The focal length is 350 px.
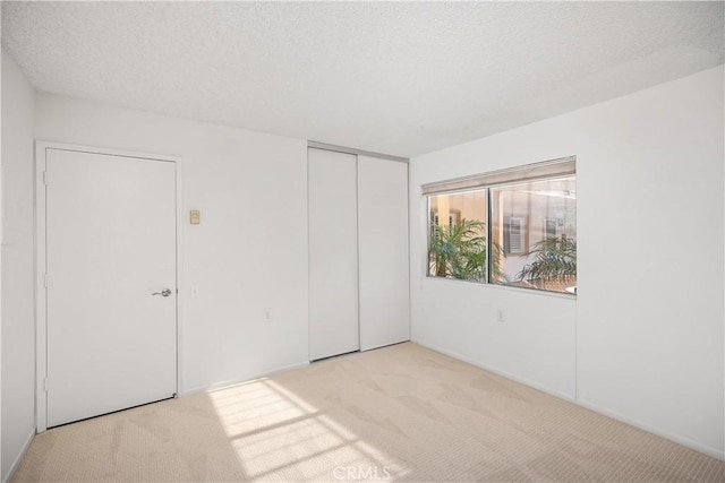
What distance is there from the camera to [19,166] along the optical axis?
2291 millimetres

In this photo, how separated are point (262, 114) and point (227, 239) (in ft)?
3.96

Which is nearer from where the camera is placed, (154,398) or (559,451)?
(559,451)

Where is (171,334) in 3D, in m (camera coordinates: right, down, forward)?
(-1.68, 0.82, 3.12)

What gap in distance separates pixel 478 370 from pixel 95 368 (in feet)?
11.4

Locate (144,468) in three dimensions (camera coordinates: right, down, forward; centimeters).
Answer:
(-134, 140, 218)

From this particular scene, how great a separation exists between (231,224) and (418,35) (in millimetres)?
2378

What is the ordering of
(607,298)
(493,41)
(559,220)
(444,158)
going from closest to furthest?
(493,41) → (607,298) → (559,220) → (444,158)

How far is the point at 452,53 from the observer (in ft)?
6.86

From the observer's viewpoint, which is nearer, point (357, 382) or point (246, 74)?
point (246, 74)

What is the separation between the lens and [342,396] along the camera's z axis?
3152 mm

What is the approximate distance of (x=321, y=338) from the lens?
4.09 metres

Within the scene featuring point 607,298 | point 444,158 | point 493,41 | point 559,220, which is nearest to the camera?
point 493,41

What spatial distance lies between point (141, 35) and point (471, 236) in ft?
11.7

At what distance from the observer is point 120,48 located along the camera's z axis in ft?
6.60

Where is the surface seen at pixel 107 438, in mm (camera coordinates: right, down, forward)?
(-1805, 1393, 2498)

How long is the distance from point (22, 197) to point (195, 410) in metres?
1.99

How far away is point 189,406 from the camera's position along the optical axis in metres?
2.98

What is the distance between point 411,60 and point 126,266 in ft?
8.88

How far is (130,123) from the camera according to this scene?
2.95 meters

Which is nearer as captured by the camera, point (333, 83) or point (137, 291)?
point (333, 83)

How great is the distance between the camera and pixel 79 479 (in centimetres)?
209

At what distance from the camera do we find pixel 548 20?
5.85ft
